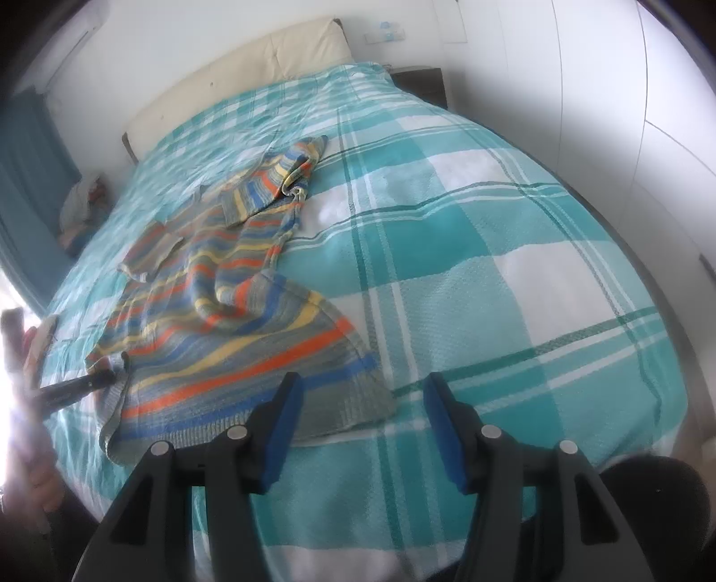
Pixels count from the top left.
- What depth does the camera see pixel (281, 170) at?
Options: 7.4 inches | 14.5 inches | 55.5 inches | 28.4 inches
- 14.5 inches
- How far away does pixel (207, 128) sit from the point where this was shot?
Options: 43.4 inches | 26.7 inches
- 43.4 inches
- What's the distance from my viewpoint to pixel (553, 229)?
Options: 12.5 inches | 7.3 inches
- 7.3 inches
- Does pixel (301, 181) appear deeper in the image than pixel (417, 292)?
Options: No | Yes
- Yes
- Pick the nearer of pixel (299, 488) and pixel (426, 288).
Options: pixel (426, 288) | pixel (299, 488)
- pixel (299, 488)
